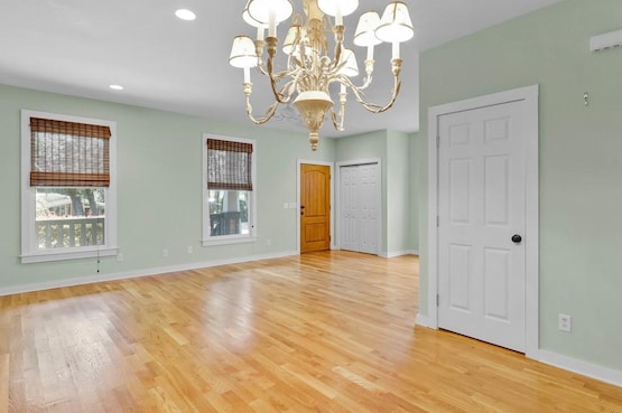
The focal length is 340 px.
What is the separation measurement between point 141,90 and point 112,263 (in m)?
2.68

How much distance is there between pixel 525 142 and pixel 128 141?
5453mm

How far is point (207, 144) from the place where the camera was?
636 cm

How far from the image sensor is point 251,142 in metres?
6.91

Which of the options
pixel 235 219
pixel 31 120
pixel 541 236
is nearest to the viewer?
pixel 541 236

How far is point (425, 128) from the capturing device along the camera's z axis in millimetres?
3327

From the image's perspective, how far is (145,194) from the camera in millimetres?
5715

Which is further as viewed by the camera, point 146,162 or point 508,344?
point 146,162

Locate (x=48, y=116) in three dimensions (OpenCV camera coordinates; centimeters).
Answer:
(-365, -125, 490)

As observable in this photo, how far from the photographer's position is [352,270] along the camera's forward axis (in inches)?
235

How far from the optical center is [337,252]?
25.9 ft

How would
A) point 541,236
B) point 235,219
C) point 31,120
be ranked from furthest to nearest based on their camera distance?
point 235,219, point 31,120, point 541,236

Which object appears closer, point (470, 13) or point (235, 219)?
point (470, 13)

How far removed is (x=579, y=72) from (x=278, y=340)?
319 centimetres

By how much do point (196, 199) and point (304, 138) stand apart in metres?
2.75

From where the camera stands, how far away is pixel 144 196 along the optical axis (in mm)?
5705

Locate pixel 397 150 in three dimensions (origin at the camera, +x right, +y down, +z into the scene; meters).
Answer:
(1.88, -1.22, 7.35)

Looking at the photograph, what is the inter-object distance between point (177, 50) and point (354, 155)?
4971mm

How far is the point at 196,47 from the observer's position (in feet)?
11.1

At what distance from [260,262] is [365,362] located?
4.34 meters

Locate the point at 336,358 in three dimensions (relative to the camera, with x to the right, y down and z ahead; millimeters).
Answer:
(207, 1195, 2724)

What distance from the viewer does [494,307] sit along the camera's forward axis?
9.46 feet

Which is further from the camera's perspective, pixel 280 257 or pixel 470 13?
pixel 280 257
